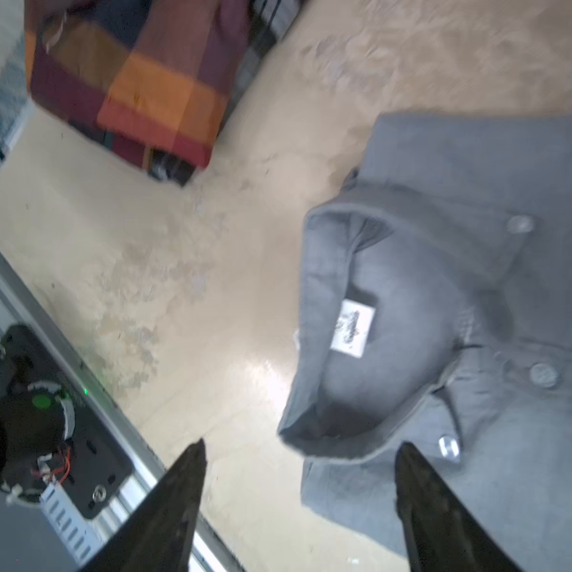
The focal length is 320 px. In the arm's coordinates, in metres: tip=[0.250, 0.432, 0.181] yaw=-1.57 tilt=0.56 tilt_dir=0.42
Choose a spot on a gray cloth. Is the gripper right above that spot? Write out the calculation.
Gray cloth: at (504, 233)
Where the gripper would land: (346, 367)
Offset right in the image: about 0.094 m
Offset up in the image: about 0.080 m
Image right, in the arm's axes = (cos(yaw), sin(yaw)) = (cos(-1.57), sin(-1.57)) = (0.001, -1.000)
Image up, in the arm's axes = (-sin(yaw), cos(yaw)) = (1.000, 0.001)
Move = offset right * image right + offset up * image up = 0.094 * (0.001, -1.000) + 0.080 * (1.000, 0.001) = (0.080, -0.094) m
Target = tip + move = (0.250, 0.432) + (0.080, -0.094) = (0.330, 0.338) m
Length of the move = sqrt(0.080^2 + (-0.094)^2) = 0.123 m
Lined up (within 0.02 m)? 0.123 >= 0.02, so no
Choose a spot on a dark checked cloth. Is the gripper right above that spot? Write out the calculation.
Dark checked cloth: at (141, 70)
Where the gripper would land: (346, 367)
Offset right in the image: about -0.134 m
Offset up in the image: about 0.194 m
Image right, in the arm's axes = (cos(yaw), sin(yaw)) = (cos(-1.57), sin(-1.57)) = (0.001, -1.000)
Image up, in the arm's axes = (-sin(yaw), cos(yaw)) = (1.000, 0.001)
Move = offset right * image right + offset up * image up = -0.134 * (0.001, -1.000) + 0.194 * (1.000, 0.001) = (0.194, 0.134) m
Target = tip + move = (0.250, 0.432) + (0.194, 0.134) = (0.444, 0.566) m
Length of the move = sqrt(0.194^2 + 0.134^2) = 0.236 m
Lined up (within 0.02 m)? 0.236 >= 0.02, so no
